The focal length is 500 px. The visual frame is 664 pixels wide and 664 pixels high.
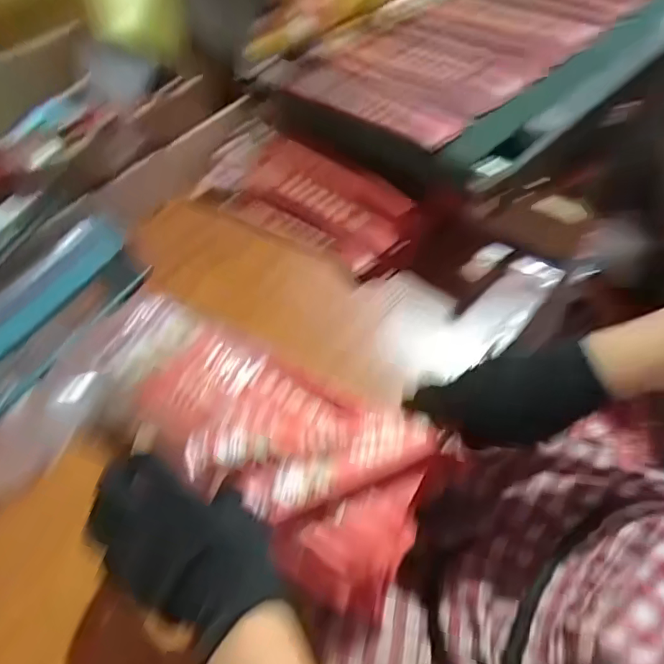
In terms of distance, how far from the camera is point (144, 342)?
470mm

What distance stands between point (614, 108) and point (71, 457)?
88.4cm

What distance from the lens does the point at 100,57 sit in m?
0.73

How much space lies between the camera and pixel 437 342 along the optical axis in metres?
0.55

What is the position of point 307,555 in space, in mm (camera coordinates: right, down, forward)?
(-18, 163, 362)

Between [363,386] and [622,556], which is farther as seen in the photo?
[363,386]

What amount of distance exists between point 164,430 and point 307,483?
144 mm

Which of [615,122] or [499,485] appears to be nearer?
[499,485]

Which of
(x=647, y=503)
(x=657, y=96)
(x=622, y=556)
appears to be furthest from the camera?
(x=657, y=96)

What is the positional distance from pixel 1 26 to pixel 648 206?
4.346ft

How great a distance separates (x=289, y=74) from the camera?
669 millimetres

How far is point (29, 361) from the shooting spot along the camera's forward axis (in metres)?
0.54

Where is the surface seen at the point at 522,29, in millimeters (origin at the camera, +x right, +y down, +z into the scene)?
(264, -419, 687)

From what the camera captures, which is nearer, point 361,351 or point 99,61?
point 361,351

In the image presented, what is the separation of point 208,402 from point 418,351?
0.794 feet

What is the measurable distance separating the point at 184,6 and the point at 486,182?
1290 millimetres

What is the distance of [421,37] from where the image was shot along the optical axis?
0.71m

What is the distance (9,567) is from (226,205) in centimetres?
46.9

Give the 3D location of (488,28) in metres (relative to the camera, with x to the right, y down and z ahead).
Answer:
(0.227, -0.440, 0.718)

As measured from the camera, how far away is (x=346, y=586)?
35.0 cm

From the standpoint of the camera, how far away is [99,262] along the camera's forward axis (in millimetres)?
566

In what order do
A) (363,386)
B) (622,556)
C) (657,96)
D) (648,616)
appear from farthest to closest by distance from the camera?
(657,96) > (363,386) > (622,556) > (648,616)

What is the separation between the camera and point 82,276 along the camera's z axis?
0.56 metres
